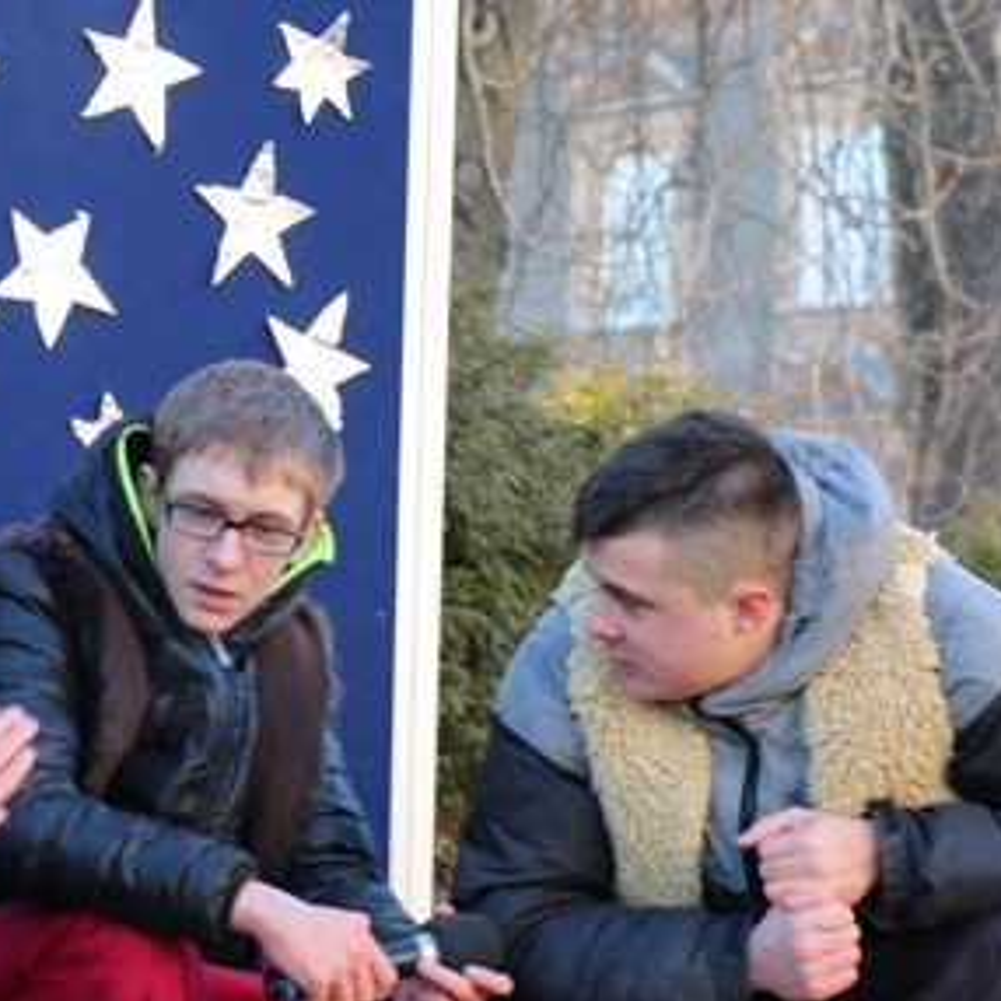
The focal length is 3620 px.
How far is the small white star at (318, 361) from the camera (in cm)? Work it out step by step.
Endpoints: (346, 291), (337, 431)
Real size: about 21.3 cm
Size in the image = sqrt((346 - 337)^2 + (431 - 291)^2) = 140 px
Distance = focal length * real size / size in the image = 3620 * 21.3 / 140 = 550.8 cm
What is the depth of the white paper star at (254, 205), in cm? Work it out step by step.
Endpoints: (271, 142), (272, 277)
Real size: about 20.3 cm
Size in the image = sqrt((272 - 271)^2 + (277 - 142)^2) = 135 px
Distance = focal length * real size / size in the image = 3620 * 20.3 / 135 = 544.3 cm
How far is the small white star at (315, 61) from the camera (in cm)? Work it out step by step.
Endpoints: (346, 12), (346, 119)
Real size: about 16.3 cm
Size in the image = 119 - 12 = 107 px
Distance = focal length * real size / size in the image = 3620 * 16.3 / 107 = 551.5 cm
